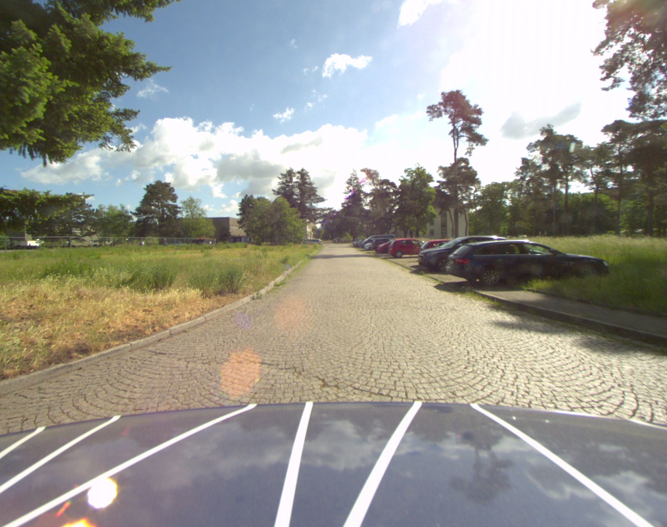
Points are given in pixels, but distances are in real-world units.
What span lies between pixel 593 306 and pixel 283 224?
59.5 meters

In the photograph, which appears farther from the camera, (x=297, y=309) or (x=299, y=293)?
(x=299, y=293)

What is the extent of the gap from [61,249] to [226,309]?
105 ft

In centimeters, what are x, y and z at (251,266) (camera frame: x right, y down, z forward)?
(-361, 11, 1370)

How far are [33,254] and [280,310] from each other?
1131 inches

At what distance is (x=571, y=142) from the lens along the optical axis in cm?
5580

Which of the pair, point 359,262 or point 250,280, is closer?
point 250,280

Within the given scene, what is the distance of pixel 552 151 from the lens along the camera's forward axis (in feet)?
189

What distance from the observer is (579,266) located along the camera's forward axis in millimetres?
10255

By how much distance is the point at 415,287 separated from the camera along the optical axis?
454 inches

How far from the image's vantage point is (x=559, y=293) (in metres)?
8.80

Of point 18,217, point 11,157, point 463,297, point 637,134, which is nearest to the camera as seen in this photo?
point 11,157

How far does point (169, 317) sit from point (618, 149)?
7345cm

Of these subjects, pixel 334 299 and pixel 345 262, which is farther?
pixel 345 262

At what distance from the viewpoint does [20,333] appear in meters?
4.74

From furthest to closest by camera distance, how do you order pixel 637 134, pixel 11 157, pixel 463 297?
pixel 637 134 → pixel 463 297 → pixel 11 157

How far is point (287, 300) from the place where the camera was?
905 centimetres

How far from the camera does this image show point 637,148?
5087 cm

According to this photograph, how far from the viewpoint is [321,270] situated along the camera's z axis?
55.5 ft

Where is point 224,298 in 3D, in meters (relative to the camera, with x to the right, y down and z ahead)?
(-3.05, 0.96, 8.77)

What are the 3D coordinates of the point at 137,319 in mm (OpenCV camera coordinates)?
(-3752, 1066, 5897)

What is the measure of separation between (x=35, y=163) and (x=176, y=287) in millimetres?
5446

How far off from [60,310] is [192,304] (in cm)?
252
